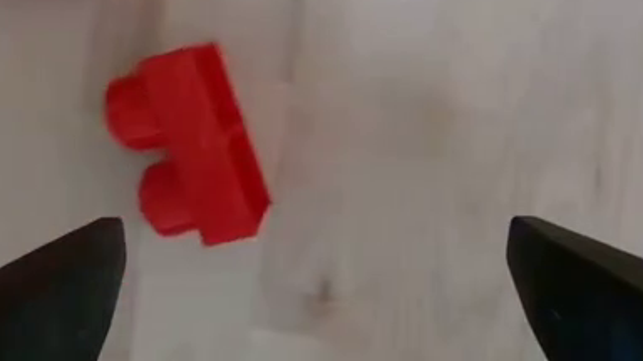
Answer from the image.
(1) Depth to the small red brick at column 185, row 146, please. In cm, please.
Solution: 16.9 centimeters
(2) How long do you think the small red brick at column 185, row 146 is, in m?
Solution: 0.062 meters
